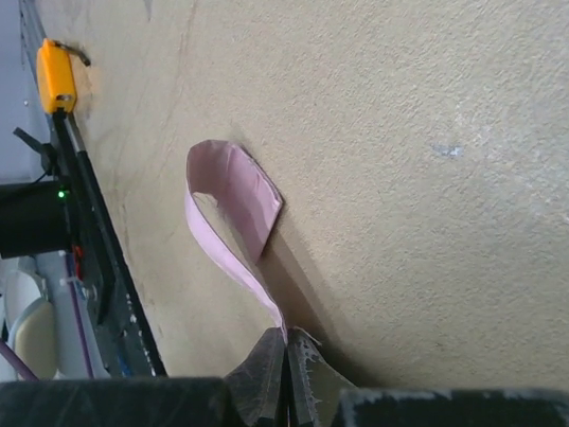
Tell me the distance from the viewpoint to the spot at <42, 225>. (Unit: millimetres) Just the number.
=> 383
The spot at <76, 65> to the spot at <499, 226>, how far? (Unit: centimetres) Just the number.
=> 38.2
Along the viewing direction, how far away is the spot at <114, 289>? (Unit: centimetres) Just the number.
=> 35.4
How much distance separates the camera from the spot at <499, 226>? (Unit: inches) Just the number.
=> 3.4
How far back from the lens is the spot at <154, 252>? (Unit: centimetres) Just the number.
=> 27.2
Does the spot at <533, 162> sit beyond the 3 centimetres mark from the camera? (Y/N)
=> Y
